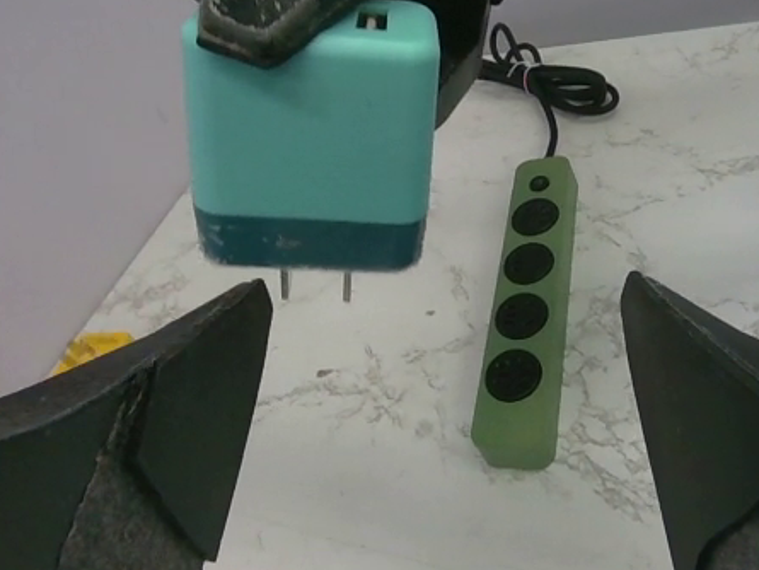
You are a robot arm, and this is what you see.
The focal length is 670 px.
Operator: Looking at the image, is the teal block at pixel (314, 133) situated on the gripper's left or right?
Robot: left
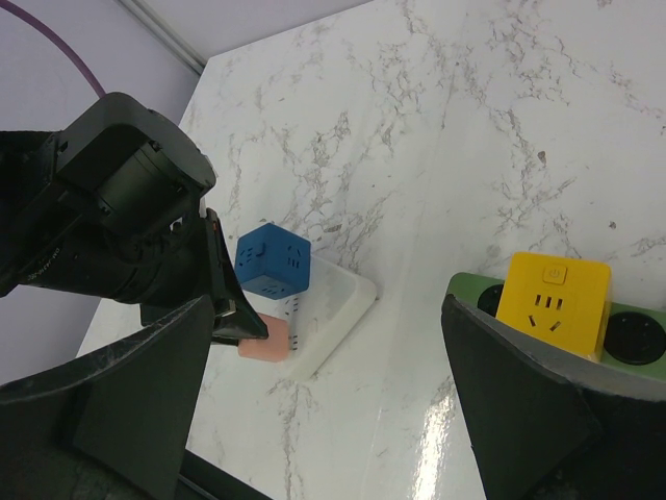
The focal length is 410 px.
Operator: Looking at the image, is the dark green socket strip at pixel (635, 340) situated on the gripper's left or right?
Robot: right
